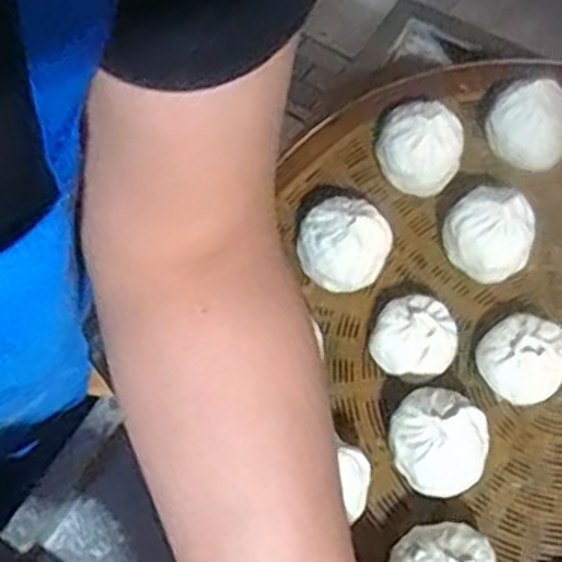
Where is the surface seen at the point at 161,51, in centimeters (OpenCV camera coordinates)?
(-3.8, -7.3, 28.8)

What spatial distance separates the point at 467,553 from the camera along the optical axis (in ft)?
1.64

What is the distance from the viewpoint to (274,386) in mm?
343

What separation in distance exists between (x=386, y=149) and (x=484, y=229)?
10.3 cm

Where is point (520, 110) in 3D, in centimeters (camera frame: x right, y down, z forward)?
(17.6, -12.5, 64.4)

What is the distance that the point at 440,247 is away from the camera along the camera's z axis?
0.65 metres

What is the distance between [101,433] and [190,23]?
0.42 m

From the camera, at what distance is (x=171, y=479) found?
1.124ft

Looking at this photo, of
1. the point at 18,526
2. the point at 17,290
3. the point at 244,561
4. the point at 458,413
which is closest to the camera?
the point at 17,290

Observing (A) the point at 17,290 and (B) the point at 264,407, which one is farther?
(B) the point at 264,407

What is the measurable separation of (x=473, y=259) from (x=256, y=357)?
1.007ft

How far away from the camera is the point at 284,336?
0.35m

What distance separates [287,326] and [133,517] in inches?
13.16

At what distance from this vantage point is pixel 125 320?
345 mm

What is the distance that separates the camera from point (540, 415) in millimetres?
594

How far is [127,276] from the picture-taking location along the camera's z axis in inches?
13.20

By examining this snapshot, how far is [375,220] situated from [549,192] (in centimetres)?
15.2

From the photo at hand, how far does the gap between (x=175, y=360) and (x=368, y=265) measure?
0.29 m

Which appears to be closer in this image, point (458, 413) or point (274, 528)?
point (274, 528)

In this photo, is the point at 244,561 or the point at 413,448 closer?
the point at 244,561

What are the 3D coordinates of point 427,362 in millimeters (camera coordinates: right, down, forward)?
(96, 54, 585)

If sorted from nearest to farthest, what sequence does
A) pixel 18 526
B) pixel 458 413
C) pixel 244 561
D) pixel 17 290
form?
pixel 17 290 → pixel 244 561 → pixel 458 413 → pixel 18 526

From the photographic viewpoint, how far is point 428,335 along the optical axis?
58.5cm
